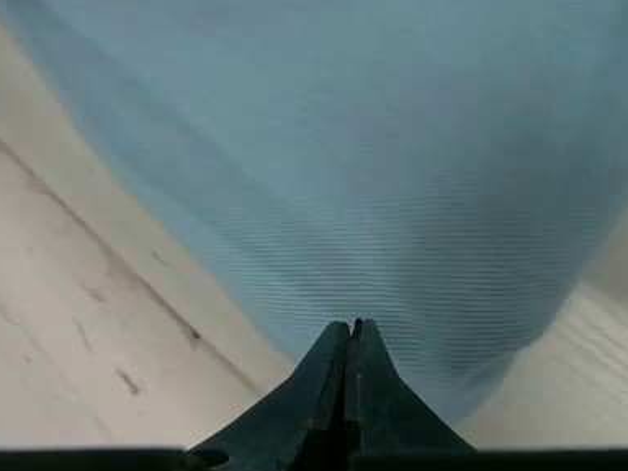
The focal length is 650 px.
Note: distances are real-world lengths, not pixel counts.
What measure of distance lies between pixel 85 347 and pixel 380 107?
225 millimetres

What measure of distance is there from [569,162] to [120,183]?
0.685 ft

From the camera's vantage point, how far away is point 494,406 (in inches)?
8.28

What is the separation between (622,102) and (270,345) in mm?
165

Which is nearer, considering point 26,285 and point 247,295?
point 247,295

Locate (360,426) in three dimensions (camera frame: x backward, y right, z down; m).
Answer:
(-0.085, 0.006, 0.025)

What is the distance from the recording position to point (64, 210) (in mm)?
341

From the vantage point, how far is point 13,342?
1.315 ft

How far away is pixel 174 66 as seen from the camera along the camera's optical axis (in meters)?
0.266

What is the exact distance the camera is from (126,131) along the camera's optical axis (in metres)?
0.290

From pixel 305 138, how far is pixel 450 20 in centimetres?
6.7

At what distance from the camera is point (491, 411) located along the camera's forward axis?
21.2 cm

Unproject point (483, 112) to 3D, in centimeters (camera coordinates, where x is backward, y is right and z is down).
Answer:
(-18.9, 5.0, -3.7)

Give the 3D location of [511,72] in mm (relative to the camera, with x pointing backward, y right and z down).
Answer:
(-181, 56, -46)

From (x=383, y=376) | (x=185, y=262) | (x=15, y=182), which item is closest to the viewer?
(x=383, y=376)

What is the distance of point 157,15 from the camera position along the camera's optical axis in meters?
0.269

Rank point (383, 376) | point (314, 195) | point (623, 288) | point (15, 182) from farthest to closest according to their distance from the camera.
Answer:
point (15, 182) → point (314, 195) → point (623, 288) → point (383, 376)

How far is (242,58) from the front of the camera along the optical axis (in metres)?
0.243

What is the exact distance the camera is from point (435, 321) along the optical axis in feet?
0.677

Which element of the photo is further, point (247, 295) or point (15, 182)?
point (15, 182)

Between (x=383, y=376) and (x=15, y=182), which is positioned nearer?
(x=383, y=376)

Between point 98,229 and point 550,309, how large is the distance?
22.4 cm

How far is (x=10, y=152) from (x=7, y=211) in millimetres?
35
